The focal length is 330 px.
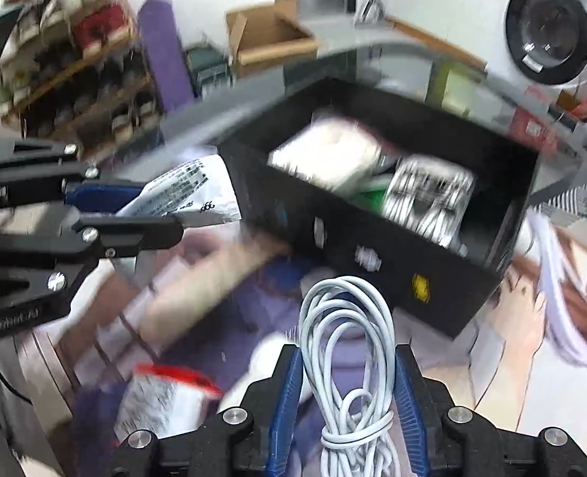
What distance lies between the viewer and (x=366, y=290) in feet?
0.377

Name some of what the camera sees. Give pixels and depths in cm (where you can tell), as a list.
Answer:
- red-edged packet (161,401): 14.6 cm
- printed anime mat (579,290): 16.7 cm
- black-and-white pack (429,200): 18.8 cm
- pouch (182,195): 15.5 cm
- coiled white cable (352,332)

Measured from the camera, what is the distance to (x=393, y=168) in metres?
0.230

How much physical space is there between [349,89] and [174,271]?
7.47 inches

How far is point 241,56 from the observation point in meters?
1.046

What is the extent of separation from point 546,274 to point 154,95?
1417 millimetres

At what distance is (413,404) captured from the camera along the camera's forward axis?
76 mm

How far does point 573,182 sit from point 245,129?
0.421m

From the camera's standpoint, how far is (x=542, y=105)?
358 mm

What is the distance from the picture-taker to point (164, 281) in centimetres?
21.8

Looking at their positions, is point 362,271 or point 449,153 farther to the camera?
point 449,153

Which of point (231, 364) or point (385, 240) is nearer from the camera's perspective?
point (385, 240)

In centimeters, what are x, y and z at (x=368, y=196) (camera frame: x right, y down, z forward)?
(5.2, -3.0, 22.5)

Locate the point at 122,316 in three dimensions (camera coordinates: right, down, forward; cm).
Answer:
(-12.5, 5.1, 20.5)

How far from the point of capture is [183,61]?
3.492ft

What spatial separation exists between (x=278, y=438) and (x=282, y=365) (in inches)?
1.26

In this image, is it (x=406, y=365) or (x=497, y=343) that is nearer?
(x=406, y=365)

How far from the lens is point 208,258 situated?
226mm
